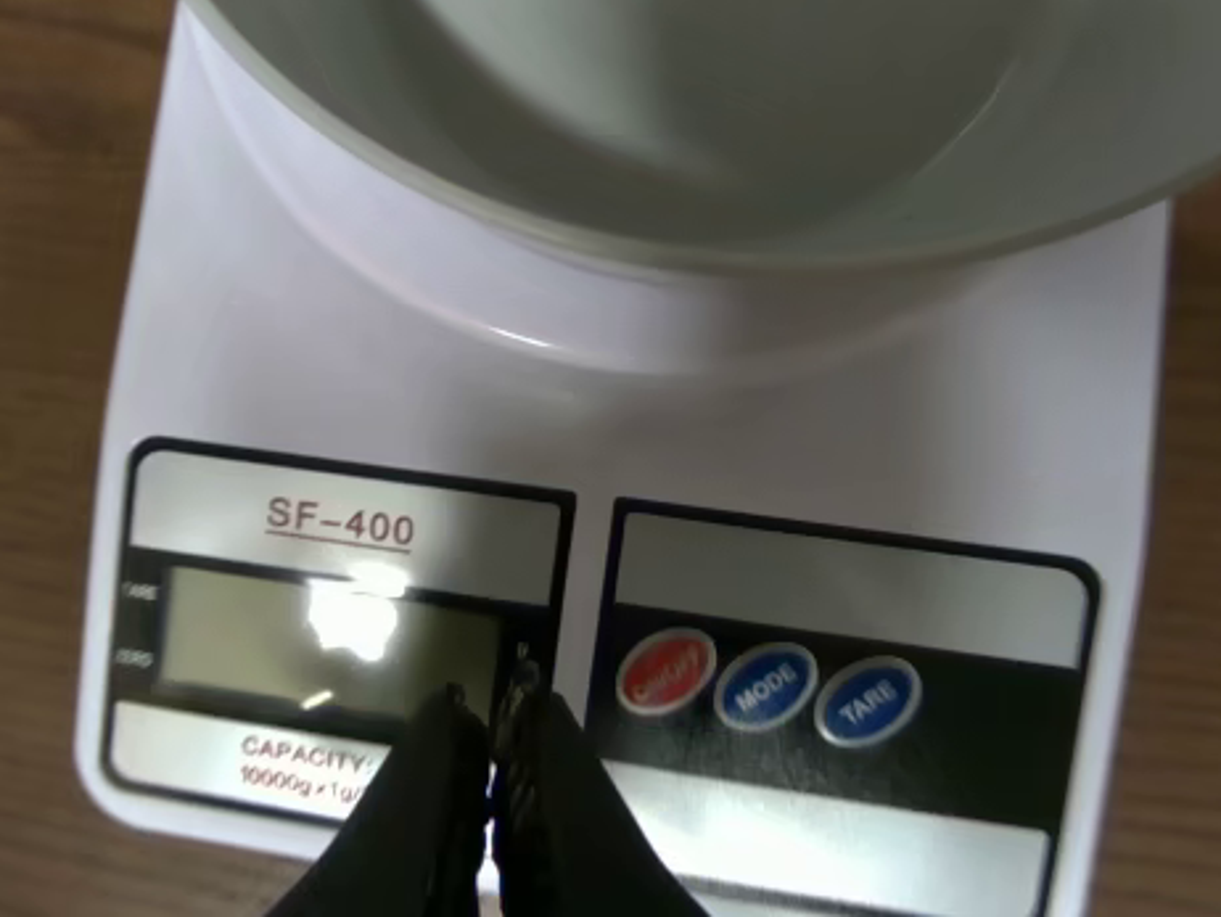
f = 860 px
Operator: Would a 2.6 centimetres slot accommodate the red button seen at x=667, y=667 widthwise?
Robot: yes
